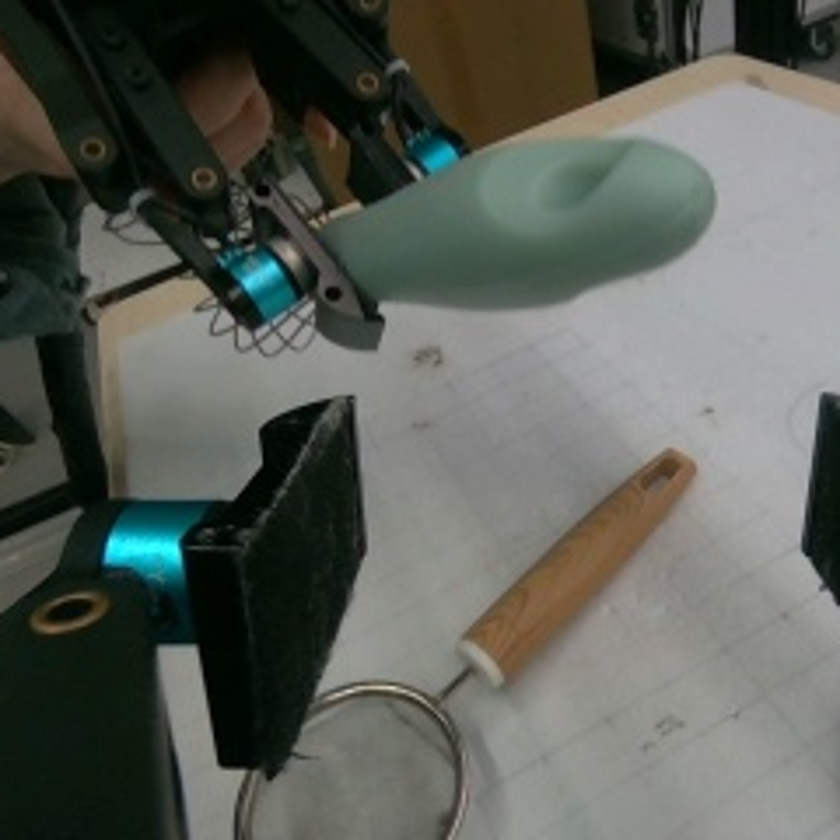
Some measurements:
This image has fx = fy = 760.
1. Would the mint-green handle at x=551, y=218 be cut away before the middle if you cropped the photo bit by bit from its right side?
Yes
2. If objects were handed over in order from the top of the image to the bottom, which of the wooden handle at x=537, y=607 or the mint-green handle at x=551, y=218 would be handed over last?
The wooden handle
